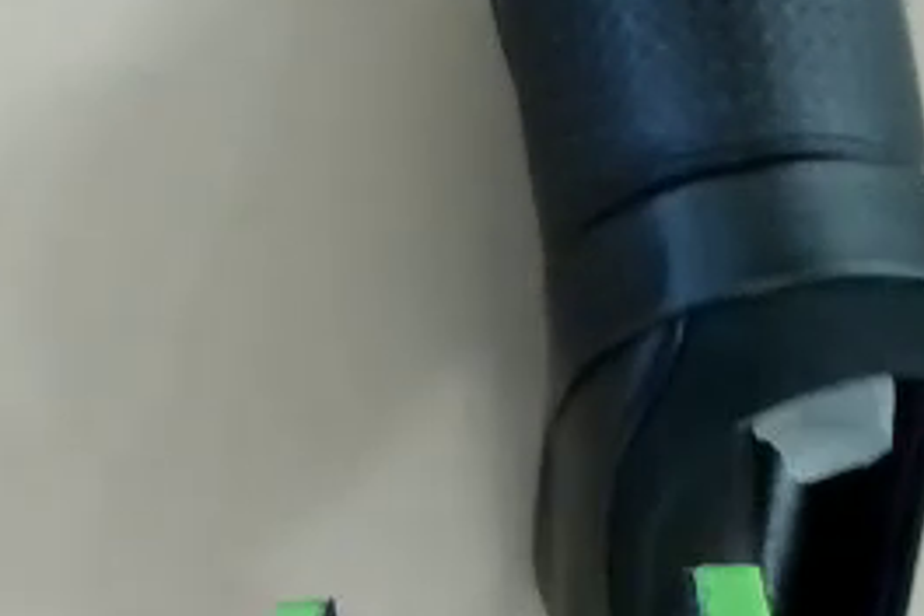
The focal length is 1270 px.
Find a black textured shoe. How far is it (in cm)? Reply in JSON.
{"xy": [761, 253], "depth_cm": 20.8}
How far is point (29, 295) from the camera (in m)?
0.26
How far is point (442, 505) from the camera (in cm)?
30.1
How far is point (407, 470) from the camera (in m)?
0.30
